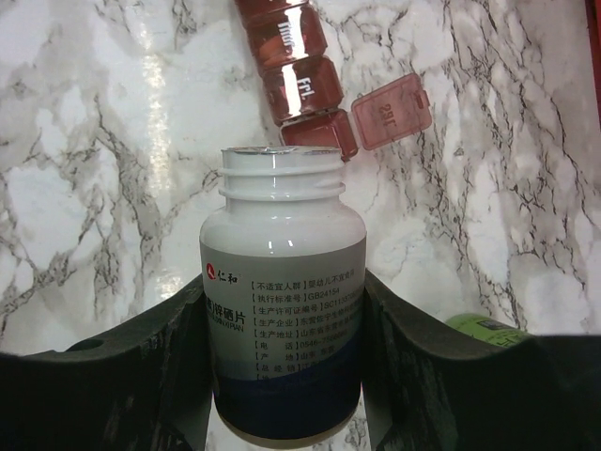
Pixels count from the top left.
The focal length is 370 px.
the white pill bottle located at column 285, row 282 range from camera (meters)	0.093
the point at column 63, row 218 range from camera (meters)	0.206
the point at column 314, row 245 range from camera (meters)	0.094
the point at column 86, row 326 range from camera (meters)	0.207
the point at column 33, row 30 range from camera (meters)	0.206
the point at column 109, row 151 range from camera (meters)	0.209
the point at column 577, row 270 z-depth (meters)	0.233
